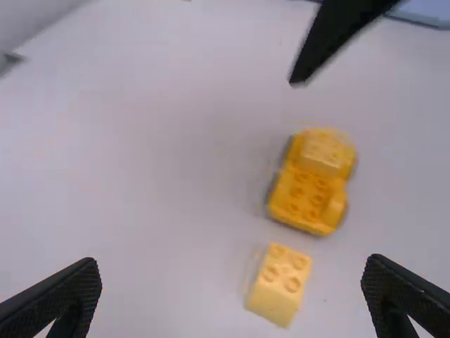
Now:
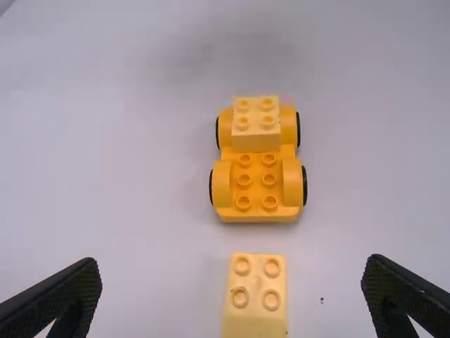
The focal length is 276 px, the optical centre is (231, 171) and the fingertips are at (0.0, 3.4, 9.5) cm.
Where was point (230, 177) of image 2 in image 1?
[289, 186]
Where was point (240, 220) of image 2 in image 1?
[285, 220]
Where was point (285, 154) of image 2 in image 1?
[336, 185]
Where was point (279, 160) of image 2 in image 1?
[329, 188]
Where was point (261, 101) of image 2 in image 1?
[334, 140]
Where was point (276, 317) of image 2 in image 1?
[292, 298]
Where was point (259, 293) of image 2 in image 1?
[285, 277]
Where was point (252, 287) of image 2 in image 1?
[281, 270]
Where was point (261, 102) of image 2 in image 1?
[334, 140]
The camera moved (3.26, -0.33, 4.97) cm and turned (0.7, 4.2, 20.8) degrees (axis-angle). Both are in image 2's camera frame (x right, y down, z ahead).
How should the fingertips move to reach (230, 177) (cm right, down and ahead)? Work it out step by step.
Match in image 1: (289, 186)
Lens distortion: small
Corrected for the turn = (289, 186) rotated by (-0.7, -4.2, -20.8) degrees = (271, 171)
Parallax in x = 271 - 230 = 41 px
Pixels from centre = 271 - 231 = 40 px
Depth = (focal length * move right - pixels from centre * move ahead) / parallax = (276 * 3.26 - 40 * 4.97) / 41 = (899.76 - 198.8) / 41 = 700.96 / 41 = 17.1 cm
Right of the camera = (x - centre x) * depth / focal length = (230 - 231) * 17.1 / 276 = -0.1 cm
Down from the camera = (y - centre y) * depth / focal length = (177 - 171) * 17.1 / 276 = 0.4 cm
Offset = (right, down, depth) - fingertips = (-0.1, 0.4, 17.1) - (0.0, 3.4, 9.5) = (-0.1, -3.0, 7.6) cm
Between the fingers? no
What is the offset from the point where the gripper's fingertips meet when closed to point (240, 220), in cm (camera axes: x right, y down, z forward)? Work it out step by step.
Match in image 1: (285, 220)
Lens distortion: small
Corrected for the turn = (285, 220) rotated by (-0.7, -4.2, -20.8) degrees = (279, 204)
Parallax in x = 279 - 240 = 39 px
Pixels from centre = 279 - 231 = 48 px
Depth = (focal length * move right - pixels from centre * move ahead) / parallax = (276 * 3.26 - 48 * 4.97) / 39 = (899.76 - 238.56) / 39 = 661.2 / 39 = 17.0 cm
Right of the camera = (x - centre x) * depth / focal length = (240 - 231) * 17.0 / 276 = 0.6 cm
Down from the camera = (y - centre y) * depth / focal length = (220 - 171) * 17.0 / 276 = 3.0 cm
Offset = (right, down, depth) - fingertips = (0.6, 3.0, 17.0) - (0.0, 3.4, 9.5) = (0.6, -0.4, 7.5) cm
Between the fingers? no
